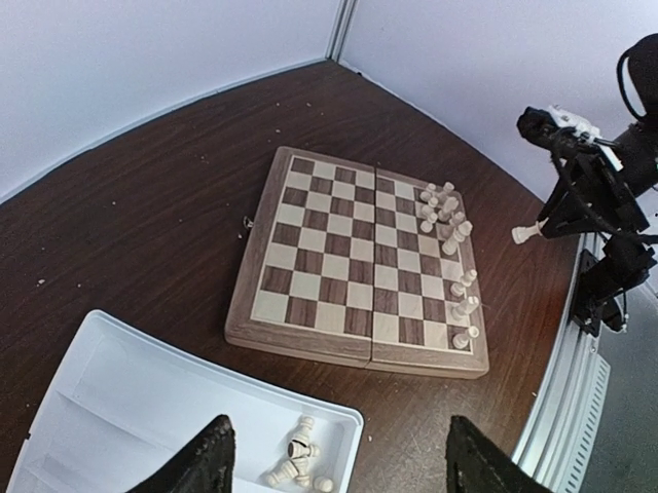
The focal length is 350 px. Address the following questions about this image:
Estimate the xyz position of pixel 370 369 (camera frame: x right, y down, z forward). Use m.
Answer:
(0.033, 0.117, 0.347)

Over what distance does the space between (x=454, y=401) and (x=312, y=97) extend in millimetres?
574

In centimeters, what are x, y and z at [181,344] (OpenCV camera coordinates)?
(-15.5, 8.6, 31.0)

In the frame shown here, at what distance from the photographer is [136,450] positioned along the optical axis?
0.783ft

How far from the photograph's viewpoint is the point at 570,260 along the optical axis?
54.8cm

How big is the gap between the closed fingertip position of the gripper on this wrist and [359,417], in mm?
201

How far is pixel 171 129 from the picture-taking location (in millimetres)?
481

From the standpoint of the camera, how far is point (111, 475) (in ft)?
0.71

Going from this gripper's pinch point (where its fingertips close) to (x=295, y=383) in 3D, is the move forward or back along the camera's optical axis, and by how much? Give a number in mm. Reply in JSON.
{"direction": "forward", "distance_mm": 226}

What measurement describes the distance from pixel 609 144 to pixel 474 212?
31.7 cm

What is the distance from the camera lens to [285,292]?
1.135 feet

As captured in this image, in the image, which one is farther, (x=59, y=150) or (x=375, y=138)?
(x=375, y=138)

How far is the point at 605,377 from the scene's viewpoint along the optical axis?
1.342 ft

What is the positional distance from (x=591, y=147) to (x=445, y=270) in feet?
0.76

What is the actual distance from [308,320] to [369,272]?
3.65 inches

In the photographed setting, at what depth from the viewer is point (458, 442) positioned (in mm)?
83

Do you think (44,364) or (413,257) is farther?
(413,257)

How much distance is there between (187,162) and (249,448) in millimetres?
378

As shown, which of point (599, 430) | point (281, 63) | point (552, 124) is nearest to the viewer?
point (552, 124)

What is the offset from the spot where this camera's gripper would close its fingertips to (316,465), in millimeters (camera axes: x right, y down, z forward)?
(-22, 137, 182)

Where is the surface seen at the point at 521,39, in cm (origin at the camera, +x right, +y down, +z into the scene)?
(35.5, -42.2, 51.7)

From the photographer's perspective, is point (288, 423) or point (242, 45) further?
point (242, 45)

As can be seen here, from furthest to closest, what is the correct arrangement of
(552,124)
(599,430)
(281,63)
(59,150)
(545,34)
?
(281,63), (545,34), (59,150), (599,430), (552,124)

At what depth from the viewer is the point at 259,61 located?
62.9 centimetres

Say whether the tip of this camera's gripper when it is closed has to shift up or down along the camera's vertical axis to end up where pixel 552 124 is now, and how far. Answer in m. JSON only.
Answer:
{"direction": "up", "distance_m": 0.159}

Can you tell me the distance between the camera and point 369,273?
38.4 centimetres
